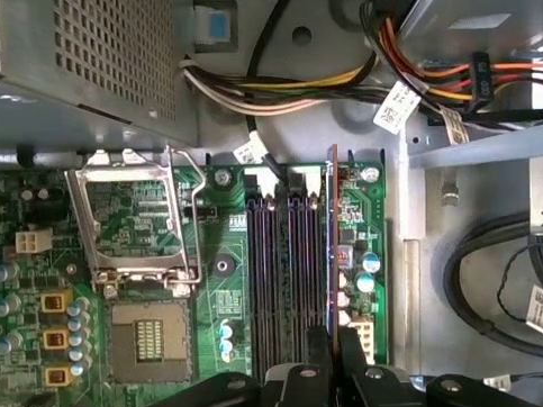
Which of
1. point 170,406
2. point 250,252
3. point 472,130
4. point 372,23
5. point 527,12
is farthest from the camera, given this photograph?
point 250,252

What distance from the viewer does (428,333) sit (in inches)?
9.07

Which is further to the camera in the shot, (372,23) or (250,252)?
(250,252)

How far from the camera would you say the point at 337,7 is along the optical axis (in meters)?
0.222

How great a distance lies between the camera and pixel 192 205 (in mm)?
209

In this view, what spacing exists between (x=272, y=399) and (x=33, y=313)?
169 mm

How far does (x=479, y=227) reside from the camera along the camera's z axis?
0.736ft

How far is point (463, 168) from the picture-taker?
0.224 meters

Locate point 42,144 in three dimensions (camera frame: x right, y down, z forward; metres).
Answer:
(-0.096, -0.025, 0.193)

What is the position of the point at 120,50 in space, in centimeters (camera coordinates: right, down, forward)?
(-4.4, -4.5, 13.1)

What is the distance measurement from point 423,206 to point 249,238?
8.9 centimetres

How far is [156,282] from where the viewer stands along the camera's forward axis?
222 millimetres

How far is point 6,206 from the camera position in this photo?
22.7cm

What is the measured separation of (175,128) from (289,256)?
0.259ft

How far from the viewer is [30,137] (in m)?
0.168

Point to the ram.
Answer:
[333,249]

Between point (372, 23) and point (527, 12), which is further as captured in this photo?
point (372, 23)

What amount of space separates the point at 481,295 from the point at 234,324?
130mm
